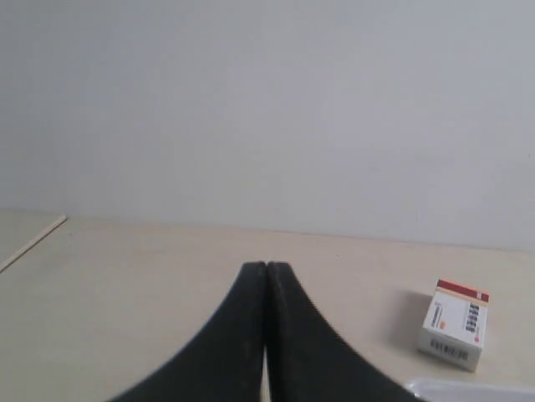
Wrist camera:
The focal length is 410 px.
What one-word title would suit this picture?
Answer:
Tabletop
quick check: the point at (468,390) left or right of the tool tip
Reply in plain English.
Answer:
From what I can see, right.
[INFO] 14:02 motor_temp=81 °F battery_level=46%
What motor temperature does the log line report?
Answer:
81 °F
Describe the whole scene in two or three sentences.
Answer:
A pale wooden-looking tabletop stretches out in front of a plain grey wall, with a dark gripper reaching in from the bottom. On the right is a small white box with red and orange at its far end, and the edge of a whitish, clear-looking object shows near the bottom right corner. A thin light strip lies on the far left.
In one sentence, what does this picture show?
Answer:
It shows a dark gripper over a mostly empty light-coloured table, with a small white and red box on the right and a plain grey wall behind.
